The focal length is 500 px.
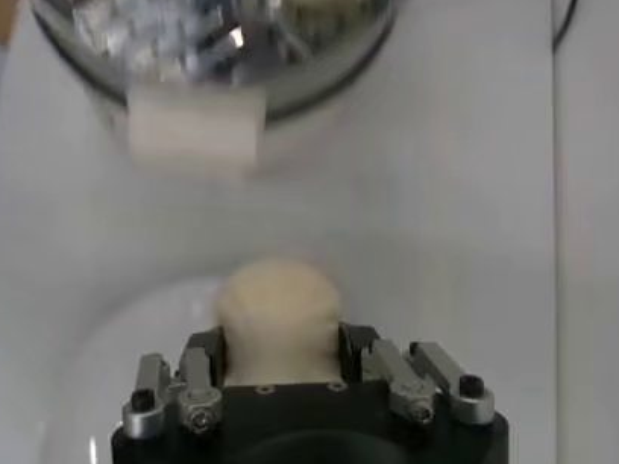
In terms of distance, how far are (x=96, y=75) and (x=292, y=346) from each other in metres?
0.216

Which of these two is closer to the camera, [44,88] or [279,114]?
[279,114]

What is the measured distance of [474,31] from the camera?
58.8cm

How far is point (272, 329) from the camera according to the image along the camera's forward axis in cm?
21.6

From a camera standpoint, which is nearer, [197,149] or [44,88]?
[197,149]

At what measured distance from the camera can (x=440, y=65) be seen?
576 mm

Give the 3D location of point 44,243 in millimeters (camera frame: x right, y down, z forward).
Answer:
(-253, 11, 453)

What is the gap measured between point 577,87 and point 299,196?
0.347m

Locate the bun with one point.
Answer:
[279,305]

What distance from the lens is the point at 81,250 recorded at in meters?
0.459

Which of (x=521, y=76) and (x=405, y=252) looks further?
(x=521, y=76)

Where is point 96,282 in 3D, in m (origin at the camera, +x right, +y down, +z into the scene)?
(-0.203, 0.048, 0.456)

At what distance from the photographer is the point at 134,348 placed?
1.451ft

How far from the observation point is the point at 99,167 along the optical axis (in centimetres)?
47.7

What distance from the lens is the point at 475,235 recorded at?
0.546m

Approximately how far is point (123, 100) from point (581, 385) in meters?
0.512

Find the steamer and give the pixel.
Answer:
[225,41]

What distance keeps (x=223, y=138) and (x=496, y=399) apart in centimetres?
38.8

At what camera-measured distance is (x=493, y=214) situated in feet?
1.821
